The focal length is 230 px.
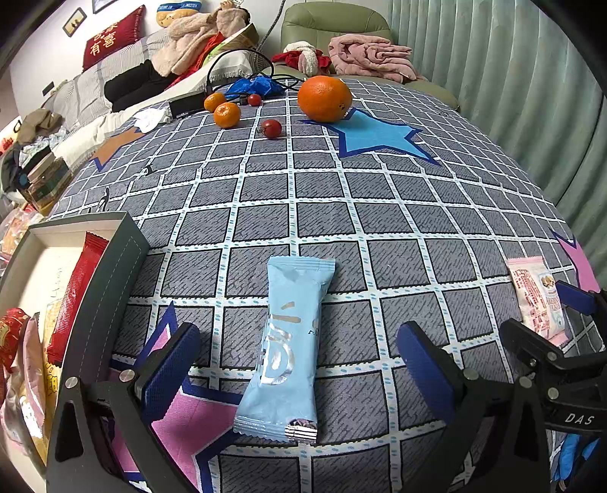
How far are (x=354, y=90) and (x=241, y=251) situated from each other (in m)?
0.44

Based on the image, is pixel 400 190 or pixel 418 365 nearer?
pixel 418 365

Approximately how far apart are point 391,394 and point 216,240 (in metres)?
0.14

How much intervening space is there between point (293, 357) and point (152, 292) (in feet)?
0.31

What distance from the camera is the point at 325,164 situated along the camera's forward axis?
0.20 meters

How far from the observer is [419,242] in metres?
0.14

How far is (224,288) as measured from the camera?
12.6cm

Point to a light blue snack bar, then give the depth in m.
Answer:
(288, 348), 0.094 m

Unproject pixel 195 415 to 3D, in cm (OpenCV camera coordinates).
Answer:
(-4.9, 7.4, 8.5)

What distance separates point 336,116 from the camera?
0.780ft

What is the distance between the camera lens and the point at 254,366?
0.10 metres

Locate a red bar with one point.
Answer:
(76,296)

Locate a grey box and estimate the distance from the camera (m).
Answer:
(113, 273), 0.105 m

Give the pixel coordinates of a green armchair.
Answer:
(334, 22)

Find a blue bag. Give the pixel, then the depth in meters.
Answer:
(254, 85), 0.317 meters

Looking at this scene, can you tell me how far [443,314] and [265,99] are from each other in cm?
40.4

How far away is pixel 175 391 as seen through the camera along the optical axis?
7.3 centimetres

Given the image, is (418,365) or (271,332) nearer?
(418,365)

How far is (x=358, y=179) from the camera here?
0.18 metres

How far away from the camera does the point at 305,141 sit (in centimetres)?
22.5

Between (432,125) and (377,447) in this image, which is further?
(432,125)

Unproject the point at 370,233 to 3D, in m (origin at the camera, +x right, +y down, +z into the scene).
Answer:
(0.048, -0.017, 0.147)
